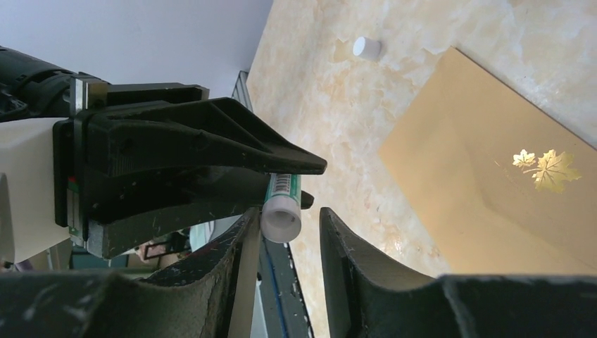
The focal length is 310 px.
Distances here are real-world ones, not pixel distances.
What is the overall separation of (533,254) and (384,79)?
7.65 inches

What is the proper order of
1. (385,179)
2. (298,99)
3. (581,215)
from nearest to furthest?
(581,215)
(385,179)
(298,99)

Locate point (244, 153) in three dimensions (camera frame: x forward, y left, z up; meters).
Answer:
(0.159, 0.028, 0.009)

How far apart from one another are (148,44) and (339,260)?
0.753 metres

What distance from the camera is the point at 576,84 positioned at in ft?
0.534

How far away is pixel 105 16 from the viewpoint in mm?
615

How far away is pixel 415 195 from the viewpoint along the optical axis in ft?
0.819

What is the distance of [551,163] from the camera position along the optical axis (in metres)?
0.168

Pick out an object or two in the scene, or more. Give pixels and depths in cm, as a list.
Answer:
- small white cap (367, 47): 30.1 cm

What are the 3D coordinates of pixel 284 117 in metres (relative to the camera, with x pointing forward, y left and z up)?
(0.504, 0.023, 0.088)

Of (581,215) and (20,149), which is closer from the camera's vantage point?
(20,149)

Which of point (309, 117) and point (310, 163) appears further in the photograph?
point (309, 117)

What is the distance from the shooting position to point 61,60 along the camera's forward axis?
0.652 m

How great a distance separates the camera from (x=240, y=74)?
2.550 feet

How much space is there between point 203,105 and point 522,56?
0.197 meters

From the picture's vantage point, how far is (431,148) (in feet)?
0.788

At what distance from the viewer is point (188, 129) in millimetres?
139

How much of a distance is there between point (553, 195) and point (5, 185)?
9.97 inches
